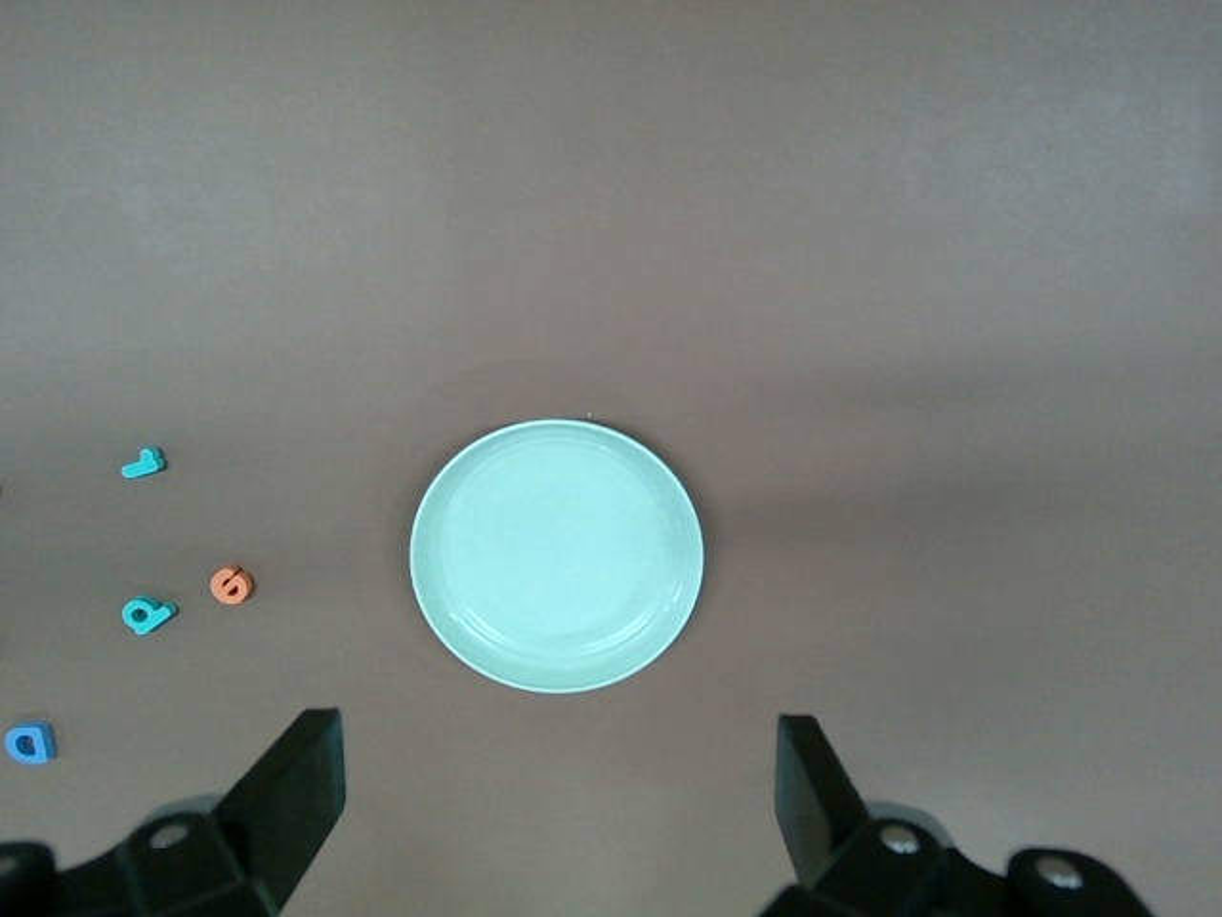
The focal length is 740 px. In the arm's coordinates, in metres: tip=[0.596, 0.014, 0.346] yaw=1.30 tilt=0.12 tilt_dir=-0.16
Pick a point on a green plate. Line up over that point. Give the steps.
Green plate: pixel (556, 554)
Spot straight below the gripper: (587, 437)
Error right in the picture ≈ -0.022 m
Error up in the picture ≈ -0.084 m
Picture right, in the arm's axes = (cos(yaw), sin(yaw)) = (cos(1.30), sin(1.30)) = (0.267, 0.964)
Picture up, in the arm's axes = (-sin(yaw), cos(yaw)) = (-0.964, 0.267)
Move = error right · picture right + error up · picture up = -0.022 · (0.267, 0.964) + (-0.084) · (-0.964, 0.267) = (0.075, -0.044) m
Target = tip + move = (0.596, 0.014) + (0.075, -0.044) = (0.671, -0.030) m
Distance to move = √(0.075² + (-0.044)²) = 0.087 m
Lined up to begin with (within 0.02 m)? 0.087 ≥ 0.02, so no
